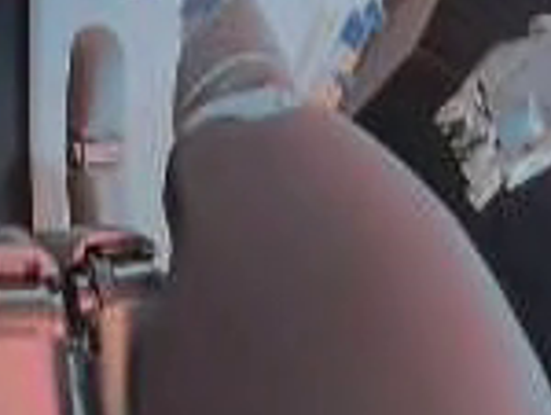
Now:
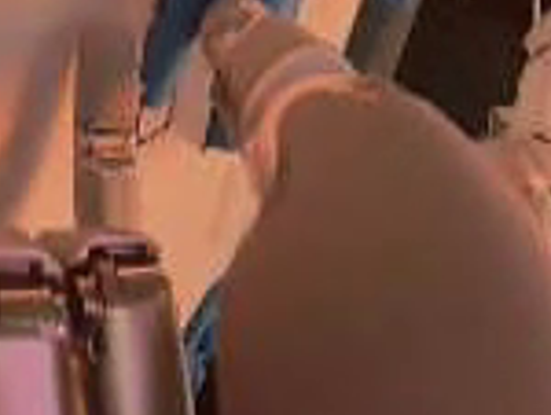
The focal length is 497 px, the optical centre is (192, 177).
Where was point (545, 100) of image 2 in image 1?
out of view
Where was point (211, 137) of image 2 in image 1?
out of view
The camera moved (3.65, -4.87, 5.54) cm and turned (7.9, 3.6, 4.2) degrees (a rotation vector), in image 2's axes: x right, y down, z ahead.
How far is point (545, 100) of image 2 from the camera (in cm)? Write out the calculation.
In image 1: out of view, so can't triangulate
Depth ≈ 32.7 cm
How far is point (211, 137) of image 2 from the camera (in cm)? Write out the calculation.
In image 1: out of view, so can't triangulate
Depth ≈ 18.5 cm
